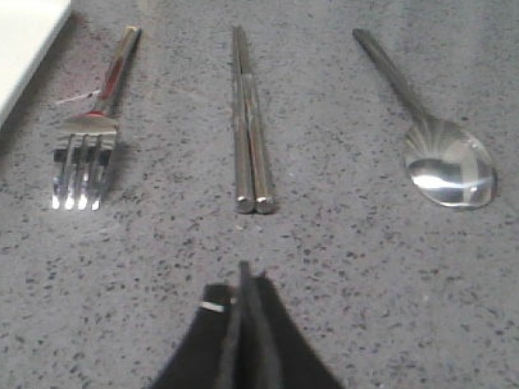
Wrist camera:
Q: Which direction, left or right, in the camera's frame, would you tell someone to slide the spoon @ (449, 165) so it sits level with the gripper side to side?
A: Left.
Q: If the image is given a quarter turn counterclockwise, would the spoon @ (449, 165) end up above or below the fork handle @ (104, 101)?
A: Above.
